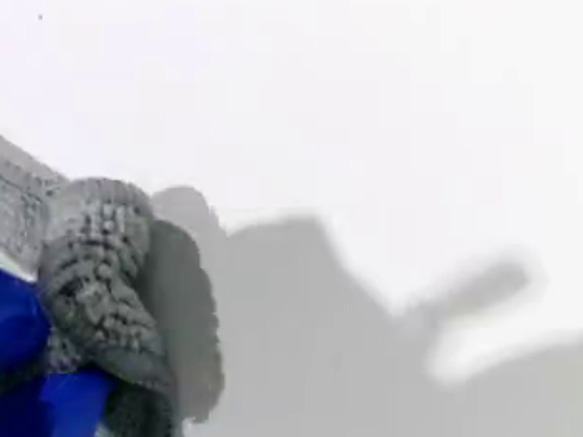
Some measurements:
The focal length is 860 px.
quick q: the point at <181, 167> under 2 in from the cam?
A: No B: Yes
A

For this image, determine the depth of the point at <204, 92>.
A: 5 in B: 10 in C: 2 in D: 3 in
A

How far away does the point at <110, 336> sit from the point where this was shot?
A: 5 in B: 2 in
A

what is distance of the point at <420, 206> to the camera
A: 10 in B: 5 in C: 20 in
B

